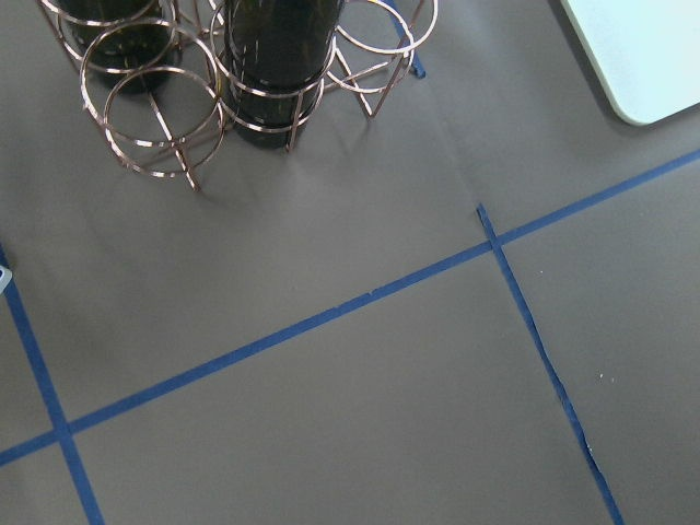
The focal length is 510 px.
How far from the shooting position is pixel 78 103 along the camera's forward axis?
42.8cm

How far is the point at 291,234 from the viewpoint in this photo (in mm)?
450

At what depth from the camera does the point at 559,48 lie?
1.779 ft

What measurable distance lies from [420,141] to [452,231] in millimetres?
92

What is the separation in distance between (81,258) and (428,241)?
29.8 centimetres

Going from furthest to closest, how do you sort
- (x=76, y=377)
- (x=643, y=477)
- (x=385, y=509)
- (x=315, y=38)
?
(x=643, y=477) → (x=385, y=509) → (x=76, y=377) → (x=315, y=38)

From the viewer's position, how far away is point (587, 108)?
0.54 meters

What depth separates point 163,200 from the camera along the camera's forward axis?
43.1 centimetres

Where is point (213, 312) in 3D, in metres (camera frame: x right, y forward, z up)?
(-0.114, 0.426, -0.039)

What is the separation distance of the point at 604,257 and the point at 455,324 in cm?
17.8

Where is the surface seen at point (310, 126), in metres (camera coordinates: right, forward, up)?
(-0.037, 0.469, 0.128)

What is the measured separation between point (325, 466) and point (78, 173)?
0.32 meters

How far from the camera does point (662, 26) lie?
0.57 meters

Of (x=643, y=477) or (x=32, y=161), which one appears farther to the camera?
(x=643, y=477)

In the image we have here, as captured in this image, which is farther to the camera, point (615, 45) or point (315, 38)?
point (615, 45)

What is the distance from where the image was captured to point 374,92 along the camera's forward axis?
0.48 meters

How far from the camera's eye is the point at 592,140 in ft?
1.75

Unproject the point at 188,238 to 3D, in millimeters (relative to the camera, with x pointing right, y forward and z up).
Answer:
(-137, 431, 22)

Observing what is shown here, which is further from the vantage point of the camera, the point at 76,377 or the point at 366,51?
the point at 366,51

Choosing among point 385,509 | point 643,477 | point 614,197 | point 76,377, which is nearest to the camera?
point 76,377

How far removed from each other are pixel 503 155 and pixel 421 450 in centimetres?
29.3

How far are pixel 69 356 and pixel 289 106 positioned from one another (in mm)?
259

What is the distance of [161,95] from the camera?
1.455 ft
